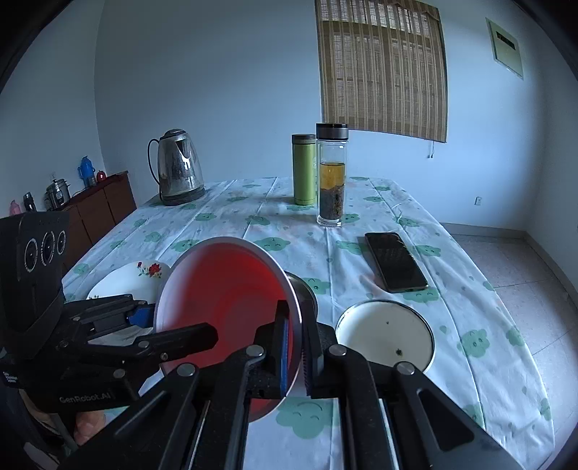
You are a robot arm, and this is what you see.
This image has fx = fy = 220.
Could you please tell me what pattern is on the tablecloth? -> Green leaf or flower shapes
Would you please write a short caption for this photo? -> Gripper holding a bowl over a table
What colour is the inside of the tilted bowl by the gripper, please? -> Red
how far away is the spot at column 346, row 281 from the spot at column 205, row 108
In cm, please. No need to be exact. -> About 195 centimetres.
Quick check: how far is the table at column 361, row 224 from the point at column 384, row 332? In cm, please. No need to be exact. -> About 29 centimetres.
